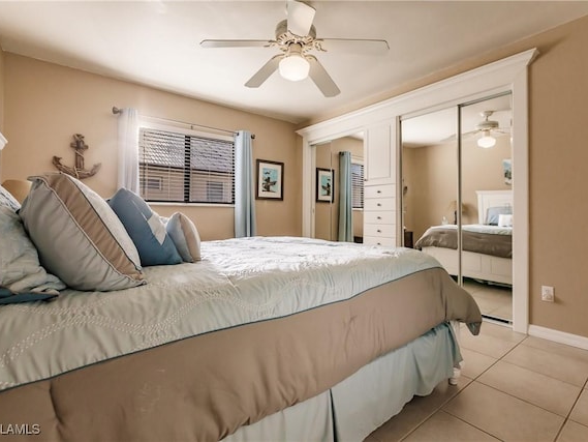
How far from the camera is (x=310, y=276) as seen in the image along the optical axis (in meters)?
1.12

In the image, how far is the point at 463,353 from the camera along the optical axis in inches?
81.1

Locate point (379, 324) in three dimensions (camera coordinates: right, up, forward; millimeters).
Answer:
(367, -441, 1246)

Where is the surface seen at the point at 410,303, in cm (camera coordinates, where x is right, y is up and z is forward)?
(56, -40, 140)

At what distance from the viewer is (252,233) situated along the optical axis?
4.03m

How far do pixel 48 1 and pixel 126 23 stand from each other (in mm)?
483

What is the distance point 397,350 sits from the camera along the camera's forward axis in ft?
4.48

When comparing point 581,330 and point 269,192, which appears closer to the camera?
point 581,330

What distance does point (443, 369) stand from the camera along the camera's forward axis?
5.10 feet

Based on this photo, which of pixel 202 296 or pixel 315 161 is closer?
pixel 202 296

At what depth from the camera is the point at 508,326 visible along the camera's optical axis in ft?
8.27

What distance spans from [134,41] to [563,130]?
11.7ft

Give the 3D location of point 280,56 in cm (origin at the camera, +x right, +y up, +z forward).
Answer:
(-10, 122, 219)

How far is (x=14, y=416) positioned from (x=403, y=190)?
3375 millimetres

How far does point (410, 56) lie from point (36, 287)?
317cm

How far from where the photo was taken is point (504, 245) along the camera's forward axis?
2572 millimetres

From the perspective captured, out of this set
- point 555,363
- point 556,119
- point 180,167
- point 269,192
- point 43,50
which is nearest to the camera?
point 555,363

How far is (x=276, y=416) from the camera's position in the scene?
0.97 m

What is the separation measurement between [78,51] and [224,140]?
1717mm

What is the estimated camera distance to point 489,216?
2.68 metres

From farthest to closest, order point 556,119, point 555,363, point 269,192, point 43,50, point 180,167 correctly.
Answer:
point 269,192 > point 180,167 > point 43,50 > point 556,119 > point 555,363

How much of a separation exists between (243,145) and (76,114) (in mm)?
1812

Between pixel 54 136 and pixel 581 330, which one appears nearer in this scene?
pixel 581 330
